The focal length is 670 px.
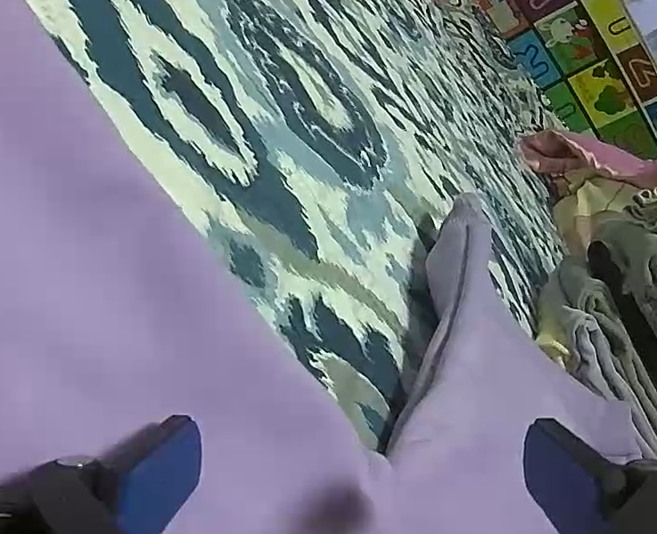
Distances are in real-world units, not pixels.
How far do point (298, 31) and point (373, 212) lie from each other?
0.495 feet

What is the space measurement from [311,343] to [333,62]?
27.9 centimetres

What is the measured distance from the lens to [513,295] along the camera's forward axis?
1.746ft

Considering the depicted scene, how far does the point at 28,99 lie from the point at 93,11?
8.6cm

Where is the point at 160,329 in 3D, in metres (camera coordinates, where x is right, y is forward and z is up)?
(-0.041, 0.160, -0.015)

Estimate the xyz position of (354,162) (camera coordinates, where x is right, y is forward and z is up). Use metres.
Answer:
(0.014, 0.374, 0.059)

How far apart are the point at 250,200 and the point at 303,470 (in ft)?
0.35

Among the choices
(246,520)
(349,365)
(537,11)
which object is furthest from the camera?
(537,11)

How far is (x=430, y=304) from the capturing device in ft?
1.17

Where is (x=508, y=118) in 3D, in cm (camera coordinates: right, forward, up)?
(38.2, 136.7, 31.9)

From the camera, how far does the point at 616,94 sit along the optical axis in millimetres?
1635

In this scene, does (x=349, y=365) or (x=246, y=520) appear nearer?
(x=246, y=520)

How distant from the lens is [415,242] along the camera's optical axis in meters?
0.39

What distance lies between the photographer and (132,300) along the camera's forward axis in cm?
15.6

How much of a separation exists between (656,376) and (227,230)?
1.549 ft

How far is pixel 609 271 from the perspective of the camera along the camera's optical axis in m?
0.56

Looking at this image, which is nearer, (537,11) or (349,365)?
(349,365)

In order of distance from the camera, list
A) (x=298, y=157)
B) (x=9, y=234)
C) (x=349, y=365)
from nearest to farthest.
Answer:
1. (x=9, y=234)
2. (x=349, y=365)
3. (x=298, y=157)

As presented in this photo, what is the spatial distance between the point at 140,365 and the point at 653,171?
106.9cm

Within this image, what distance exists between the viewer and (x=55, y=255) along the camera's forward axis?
0.467 feet

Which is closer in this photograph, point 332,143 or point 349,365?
point 349,365

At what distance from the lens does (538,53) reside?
164.5 centimetres

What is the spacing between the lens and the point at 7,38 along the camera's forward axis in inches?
5.73
